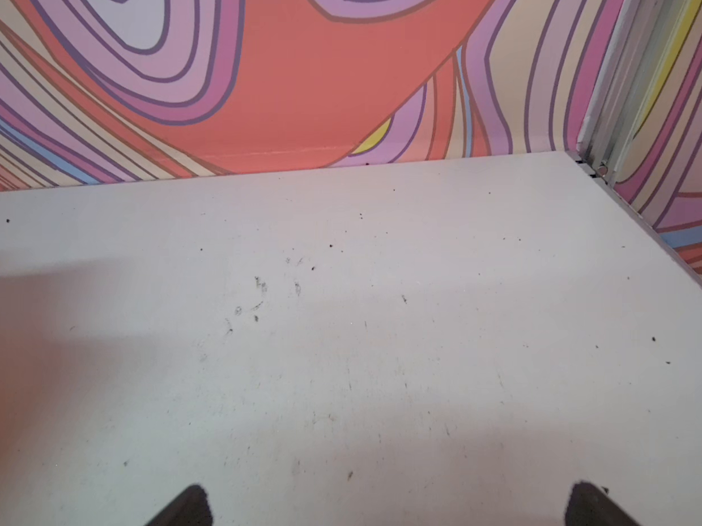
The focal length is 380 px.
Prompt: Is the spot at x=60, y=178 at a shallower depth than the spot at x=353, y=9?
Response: no

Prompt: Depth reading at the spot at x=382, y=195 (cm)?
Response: 34.9

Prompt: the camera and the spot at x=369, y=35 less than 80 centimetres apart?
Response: yes

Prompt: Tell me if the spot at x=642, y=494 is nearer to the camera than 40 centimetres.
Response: yes

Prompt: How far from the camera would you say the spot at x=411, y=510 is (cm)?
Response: 16.0

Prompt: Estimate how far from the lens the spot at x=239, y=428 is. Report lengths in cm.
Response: 19.6

